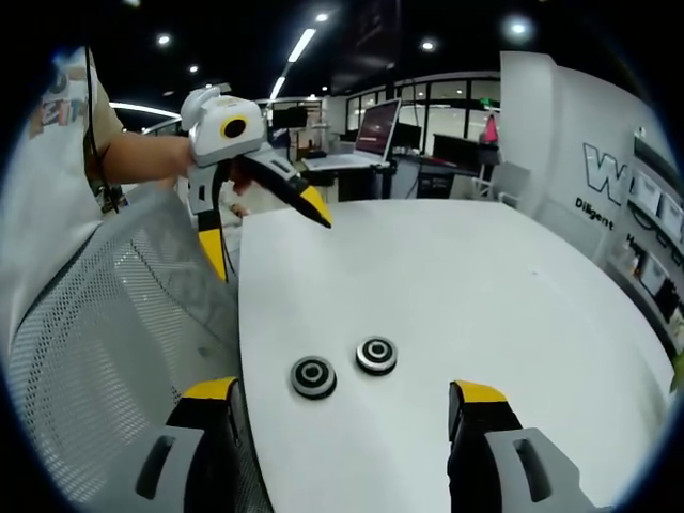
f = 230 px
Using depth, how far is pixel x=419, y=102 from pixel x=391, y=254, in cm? 422.6 centimeters
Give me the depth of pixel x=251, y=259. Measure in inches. 15.1 inches
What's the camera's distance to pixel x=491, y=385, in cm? 19.6 centimeters
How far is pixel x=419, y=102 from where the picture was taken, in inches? 121.5 inches
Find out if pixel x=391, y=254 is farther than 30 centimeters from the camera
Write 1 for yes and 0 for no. 1
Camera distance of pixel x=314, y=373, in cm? 19.6 centimeters
